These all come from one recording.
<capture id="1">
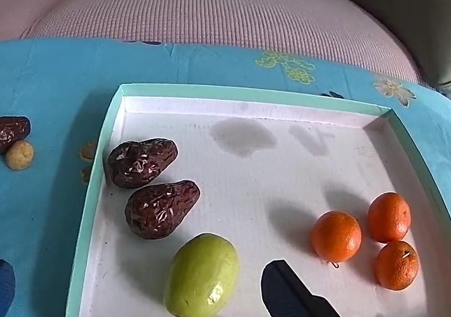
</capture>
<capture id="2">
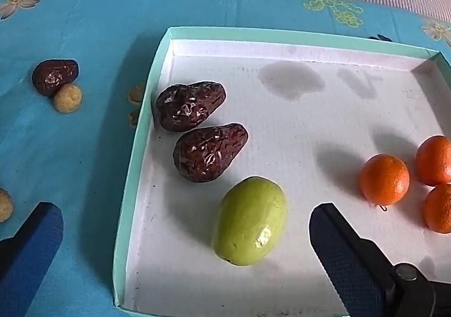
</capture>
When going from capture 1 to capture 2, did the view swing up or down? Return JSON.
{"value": "down"}
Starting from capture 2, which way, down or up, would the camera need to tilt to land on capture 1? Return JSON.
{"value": "up"}
